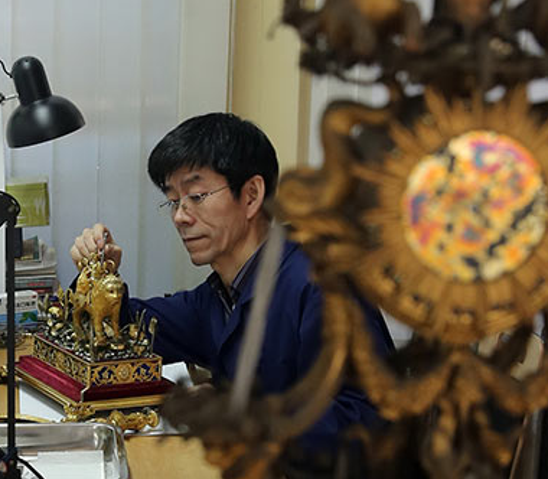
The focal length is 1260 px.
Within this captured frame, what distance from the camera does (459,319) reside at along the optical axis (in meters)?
0.96

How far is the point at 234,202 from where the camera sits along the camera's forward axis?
7.68 feet

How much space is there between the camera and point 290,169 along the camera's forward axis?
97cm

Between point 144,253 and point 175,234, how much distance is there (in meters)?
0.10

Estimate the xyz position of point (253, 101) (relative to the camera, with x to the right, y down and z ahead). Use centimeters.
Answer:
(-6, -37, 341)

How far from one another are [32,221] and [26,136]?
66 centimetres

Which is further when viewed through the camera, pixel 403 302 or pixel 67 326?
pixel 67 326

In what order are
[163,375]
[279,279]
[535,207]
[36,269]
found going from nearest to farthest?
[535,207] → [279,279] → [163,375] → [36,269]

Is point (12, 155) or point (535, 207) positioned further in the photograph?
point (12, 155)

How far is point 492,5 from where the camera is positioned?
982 millimetres

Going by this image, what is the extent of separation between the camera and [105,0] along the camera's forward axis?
3353 mm

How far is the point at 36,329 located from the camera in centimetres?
283

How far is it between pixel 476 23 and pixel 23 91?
1.90 m

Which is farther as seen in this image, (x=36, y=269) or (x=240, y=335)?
(x=36, y=269)

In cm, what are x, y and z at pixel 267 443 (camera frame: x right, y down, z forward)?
(0, 15, 94)

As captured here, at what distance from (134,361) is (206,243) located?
26cm

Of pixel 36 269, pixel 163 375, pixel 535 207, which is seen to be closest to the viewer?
pixel 535 207

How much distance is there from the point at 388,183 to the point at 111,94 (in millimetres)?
2527

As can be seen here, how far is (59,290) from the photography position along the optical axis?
2518 mm

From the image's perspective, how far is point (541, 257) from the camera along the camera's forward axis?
0.96m

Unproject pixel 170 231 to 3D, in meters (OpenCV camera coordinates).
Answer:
(-0.28, -0.02, 3.45)

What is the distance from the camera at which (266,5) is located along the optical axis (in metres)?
3.21

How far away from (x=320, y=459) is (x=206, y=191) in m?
1.34
